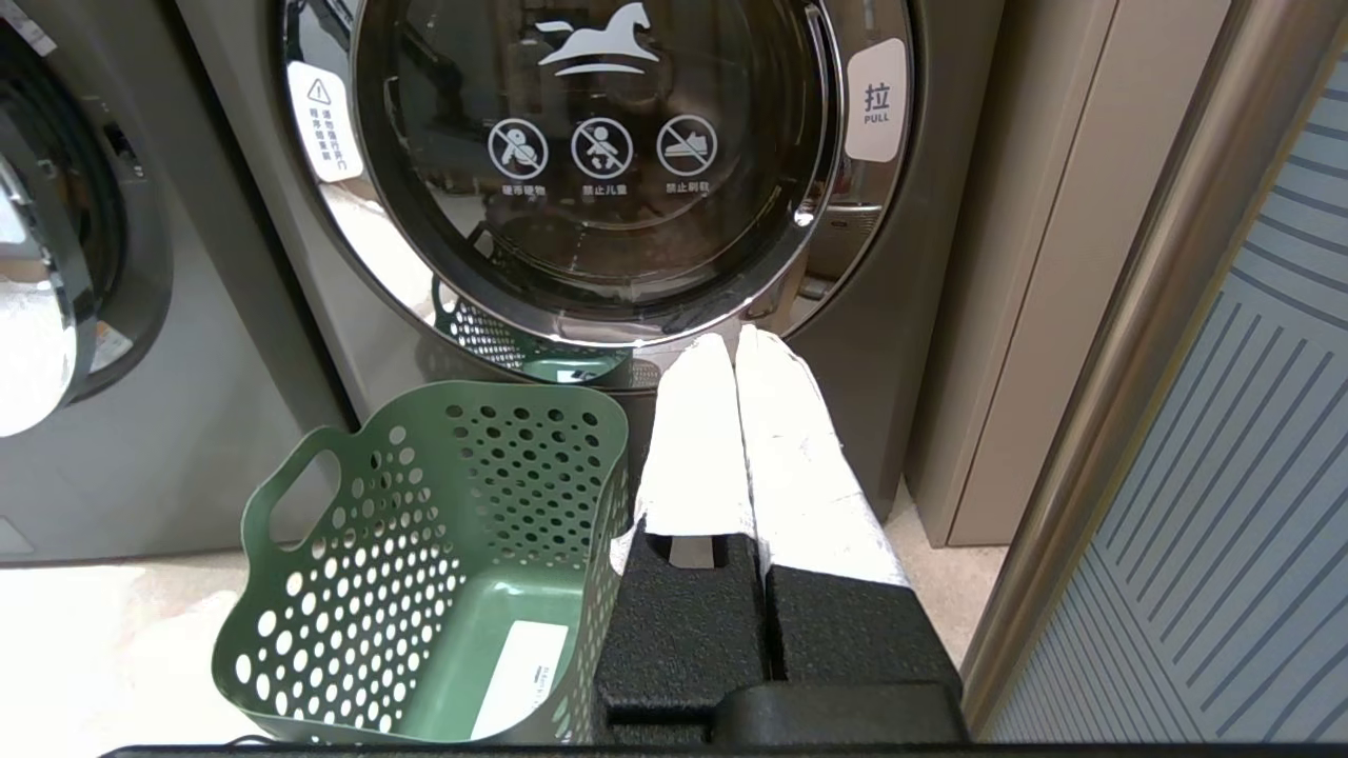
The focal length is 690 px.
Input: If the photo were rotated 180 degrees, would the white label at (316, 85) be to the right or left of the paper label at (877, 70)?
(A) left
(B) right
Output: (B) right
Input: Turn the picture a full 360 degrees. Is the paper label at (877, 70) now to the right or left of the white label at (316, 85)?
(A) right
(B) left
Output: (A) right
